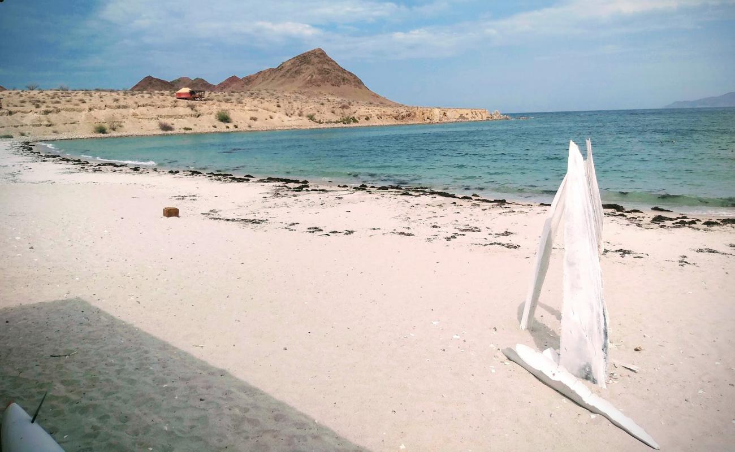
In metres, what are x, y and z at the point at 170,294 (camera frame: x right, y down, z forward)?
(-2.66, 0.92, 5.80)

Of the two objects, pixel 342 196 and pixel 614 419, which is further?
pixel 342 196

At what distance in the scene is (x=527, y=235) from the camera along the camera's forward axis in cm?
896

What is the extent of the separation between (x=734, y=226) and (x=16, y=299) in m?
13.0

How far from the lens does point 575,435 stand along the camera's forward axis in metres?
3.28

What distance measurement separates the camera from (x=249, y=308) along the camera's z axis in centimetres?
541

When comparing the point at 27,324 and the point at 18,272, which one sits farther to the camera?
the point at 18,272

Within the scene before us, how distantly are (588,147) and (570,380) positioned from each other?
2.16 meters

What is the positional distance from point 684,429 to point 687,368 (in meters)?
1.03

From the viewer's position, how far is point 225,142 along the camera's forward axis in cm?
4166

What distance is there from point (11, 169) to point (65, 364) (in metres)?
20.1

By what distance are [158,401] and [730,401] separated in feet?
15.7

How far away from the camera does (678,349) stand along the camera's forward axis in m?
4.45

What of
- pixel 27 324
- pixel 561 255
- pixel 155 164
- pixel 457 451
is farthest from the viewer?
pixel 155 164

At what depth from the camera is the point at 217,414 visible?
3391mm

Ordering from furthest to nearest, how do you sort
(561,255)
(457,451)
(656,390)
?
(561,255) → (656,390) → (457,451)

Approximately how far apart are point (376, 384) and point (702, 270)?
587cm

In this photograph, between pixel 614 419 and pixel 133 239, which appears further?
pixel 133 239

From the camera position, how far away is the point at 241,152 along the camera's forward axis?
31750mm

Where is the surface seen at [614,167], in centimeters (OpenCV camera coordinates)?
(1145, -271, 1994)

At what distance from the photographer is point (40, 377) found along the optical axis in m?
3.76

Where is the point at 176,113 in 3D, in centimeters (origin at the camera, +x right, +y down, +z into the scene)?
(-2584, -1515, 5803)

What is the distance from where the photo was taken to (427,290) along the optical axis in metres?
6.00
